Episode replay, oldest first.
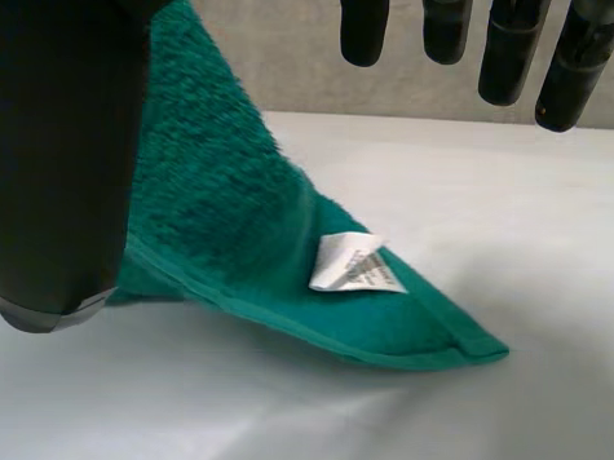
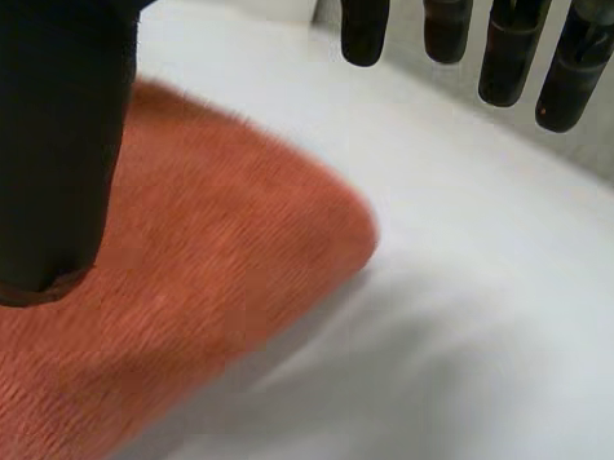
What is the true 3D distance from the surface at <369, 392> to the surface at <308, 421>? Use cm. 3.2 cm
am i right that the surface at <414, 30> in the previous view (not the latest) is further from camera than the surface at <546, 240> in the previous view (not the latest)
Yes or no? yes
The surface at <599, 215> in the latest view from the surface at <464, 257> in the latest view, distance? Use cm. 24.0 cm
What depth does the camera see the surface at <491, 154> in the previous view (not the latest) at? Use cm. 47.3 cm
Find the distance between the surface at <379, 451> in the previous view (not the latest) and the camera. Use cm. 14.9 cm
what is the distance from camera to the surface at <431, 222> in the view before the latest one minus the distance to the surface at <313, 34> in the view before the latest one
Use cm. -44.4 cm
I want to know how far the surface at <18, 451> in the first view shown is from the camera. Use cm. 16.7 cm
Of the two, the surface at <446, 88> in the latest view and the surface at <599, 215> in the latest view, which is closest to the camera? the surface at <599, 215> in the latest view
